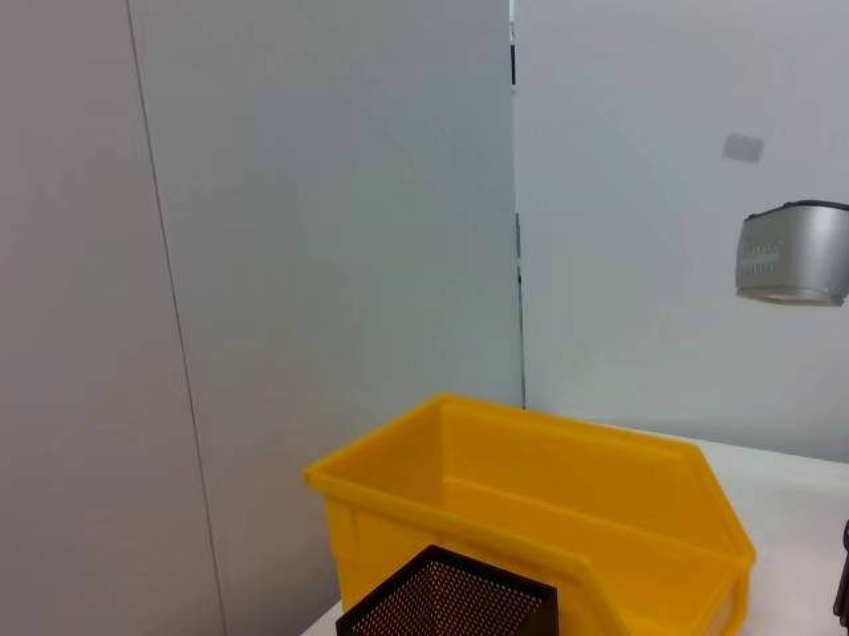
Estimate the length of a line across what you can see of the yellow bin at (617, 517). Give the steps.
Real span: about 24.1 cm
Edges: (323, 492), (751, 546)
Apparent span = sqrt((751 - 323)^2 + (546 - 492)^2) = 431 px
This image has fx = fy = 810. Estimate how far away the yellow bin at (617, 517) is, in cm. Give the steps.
Distance = focal length * real span / apparent span = 810 * 24.1 / 431 = 45.3 cm
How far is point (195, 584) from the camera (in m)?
0.502
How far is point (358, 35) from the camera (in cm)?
58.2
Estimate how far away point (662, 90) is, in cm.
70.4
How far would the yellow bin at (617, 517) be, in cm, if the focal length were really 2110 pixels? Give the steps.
Distance = focal length * real span / apparent span = 2110 * 24.1 / 431 = 118.0 cm
